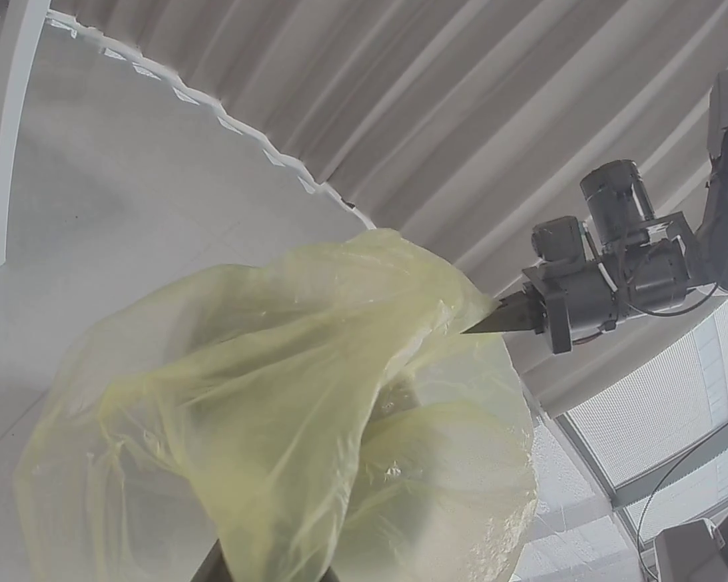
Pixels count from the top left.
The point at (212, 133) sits 40 inches from the camera.
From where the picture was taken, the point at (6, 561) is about 5 inches away.
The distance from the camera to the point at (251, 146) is 46 inches.
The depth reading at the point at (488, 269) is 55 inches.
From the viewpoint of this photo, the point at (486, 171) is 50 inches away.
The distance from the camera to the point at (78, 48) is 33 inches.
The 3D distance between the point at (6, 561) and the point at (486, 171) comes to 59 inches.
